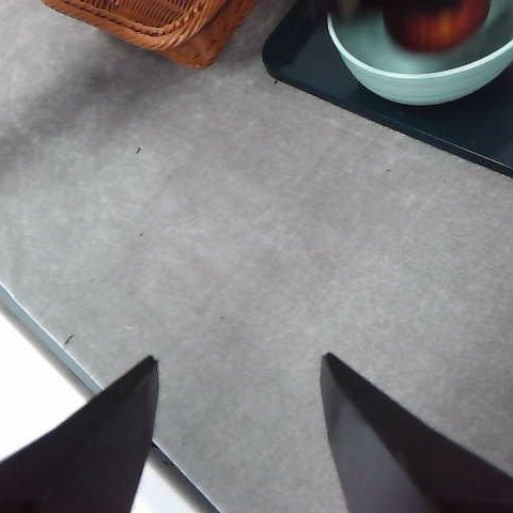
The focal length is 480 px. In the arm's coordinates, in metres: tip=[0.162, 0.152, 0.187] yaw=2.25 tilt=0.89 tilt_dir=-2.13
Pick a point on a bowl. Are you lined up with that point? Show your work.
Bowl: pixel (442, 75)
Going straight down, the gripper lands at: (350, 437)
Gap right in the picture ~ 0.077 m
Gap up in the picture ~ 0.178 m
Picture right, in the arm's axes = (cos(yaw), sin(yaw)) = (cos(2.25), sin(2.25)) = (-0.628, 0.778)
Picture up, in the arm's axes = (-sin(yaw), cos(yaw)) = (-0.778, -0.628)
Move = gap right * picture right + gap up * picture up = 0.077 * (-0.628, 0.778) + 0.178 * (-0.778, -0.628) = (-0.187, -0.052) m
Target = tip + move = (0.162, 0.152) + (-0.187, -0.052) = (-0.025, 0.100) m
Length of the move = sqrt((-0.187)**2 + (-0.052)**2) = 0.194 m
Lined up (within 0.02 m)? 0.194 >= 0.02, so no
